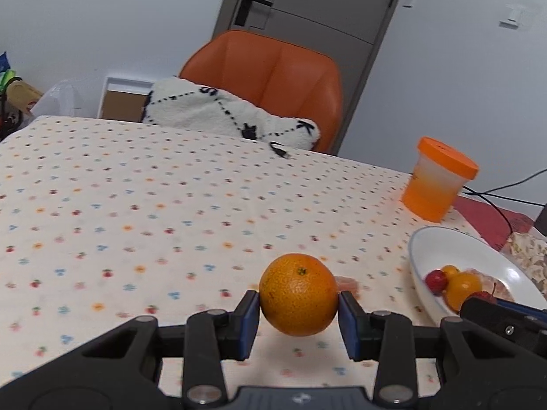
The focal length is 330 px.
If the small orange @ <465, 283> were spun around to face directly toward the big orange @ <297, 287>, which side of the picture would it be facing, right or left?
left
To swap the big orange @ <297, 287> and the small orange @ <465, 283>, which way should someone at the camera slide the big orange @ <297, 287>, left or right?
right
Starting from the middle of the photo, should the arm slide left or right to touch the plate @ <434, 247>?
right
